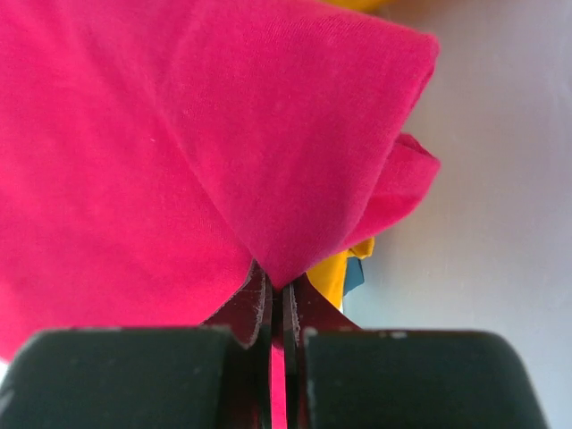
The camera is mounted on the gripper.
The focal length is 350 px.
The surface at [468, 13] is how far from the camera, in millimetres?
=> Around 189 mm
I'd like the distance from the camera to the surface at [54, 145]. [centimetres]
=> Around 17.3 cm
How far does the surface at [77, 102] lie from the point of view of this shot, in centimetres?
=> Around 16.9 cm
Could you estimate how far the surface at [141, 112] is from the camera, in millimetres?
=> Around 160 mm
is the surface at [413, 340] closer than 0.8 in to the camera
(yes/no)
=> No
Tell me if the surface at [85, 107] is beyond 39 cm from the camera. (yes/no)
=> No
